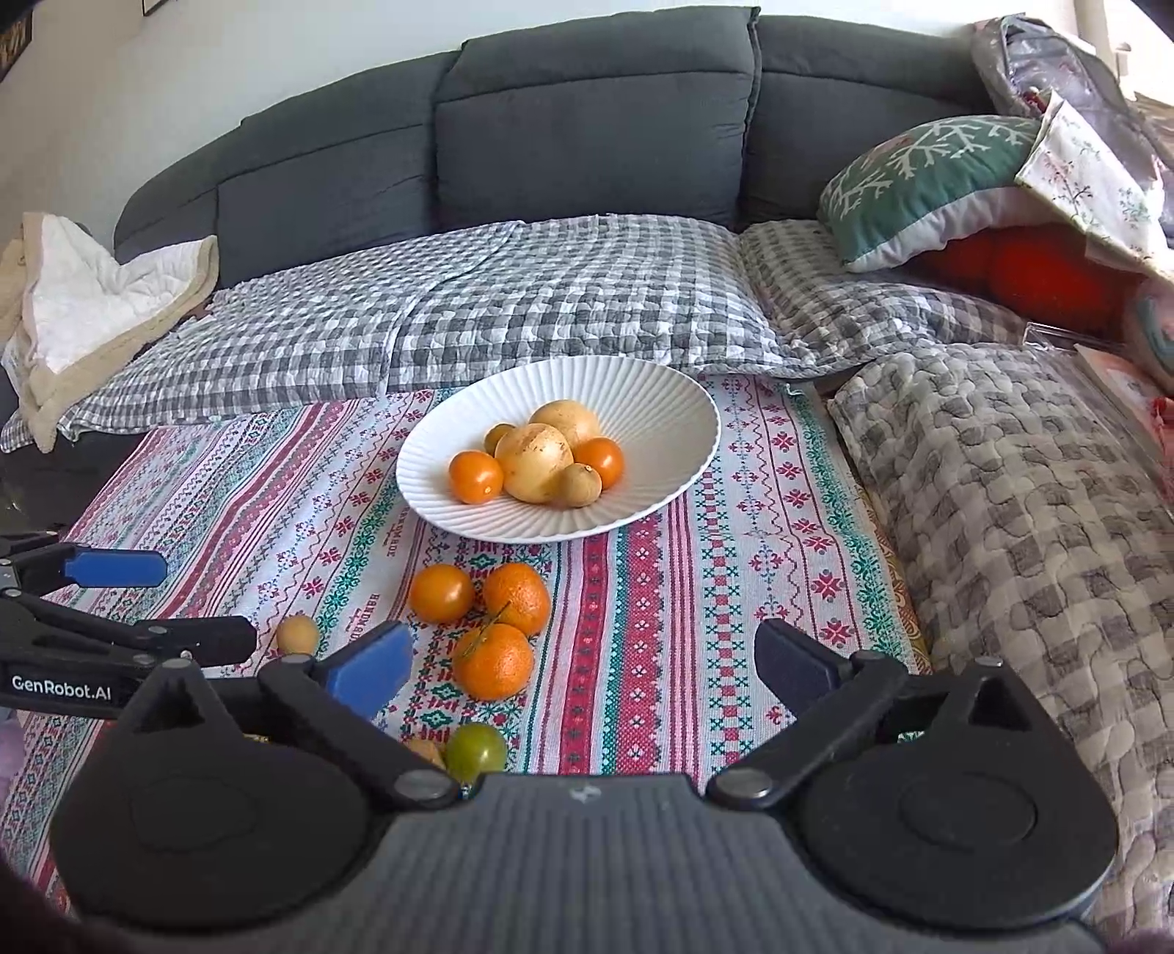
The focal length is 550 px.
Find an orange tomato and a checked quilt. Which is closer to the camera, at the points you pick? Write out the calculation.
Orange tomato: at (441, 594), depth ≈ 28.2 cm
Checked quilt: at (514, 307), depth ≈ 49.8 cm
Depths: 28.2 < 49.8
Answer: orange tomato
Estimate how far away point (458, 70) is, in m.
0.818
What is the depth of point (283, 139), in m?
0.900
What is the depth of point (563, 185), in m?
0.817
